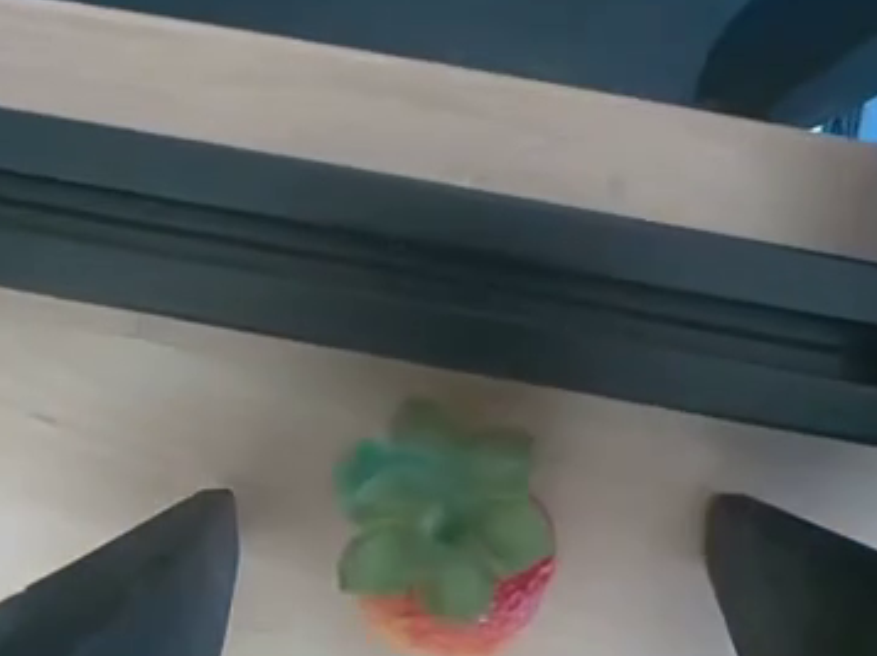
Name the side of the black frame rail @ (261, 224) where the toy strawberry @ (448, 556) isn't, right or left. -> left
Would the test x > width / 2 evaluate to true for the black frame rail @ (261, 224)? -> no
